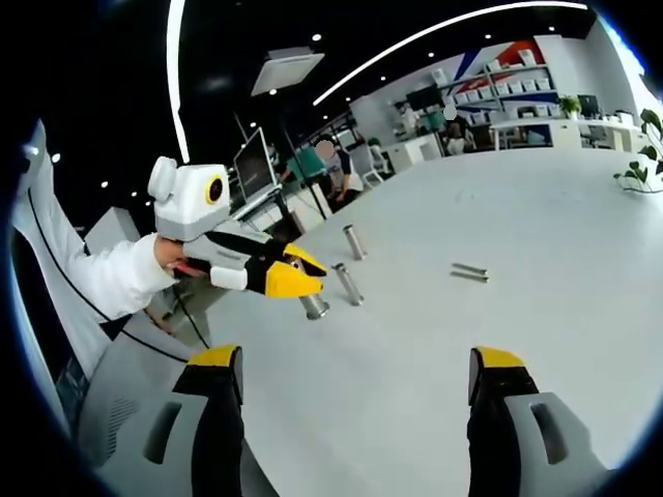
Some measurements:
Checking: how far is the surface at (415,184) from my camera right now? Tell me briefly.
Measured from the camera, the surface at (415,184) is 0.703 meters away.
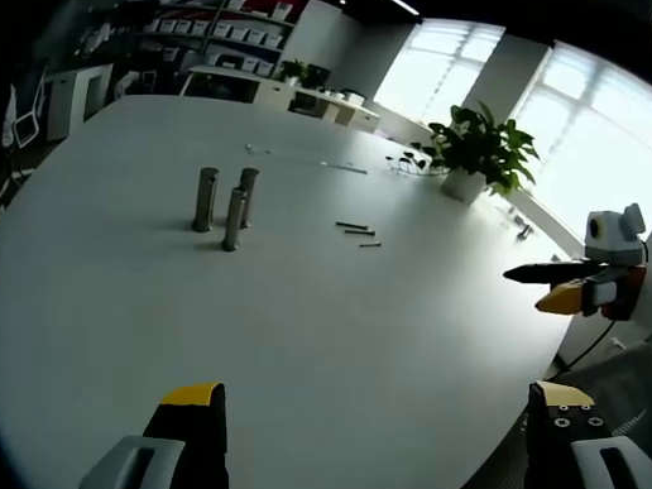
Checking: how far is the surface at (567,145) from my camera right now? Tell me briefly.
Measured from the camera, the surface at (567,145) is 1.581 meters away.
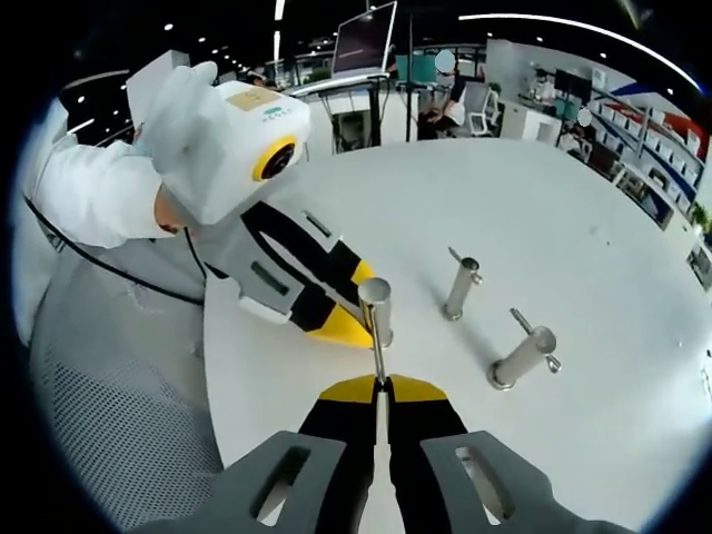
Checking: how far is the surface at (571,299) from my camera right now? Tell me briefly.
Measured from the camera, the surface at (571,299) is 0.194 meters away.
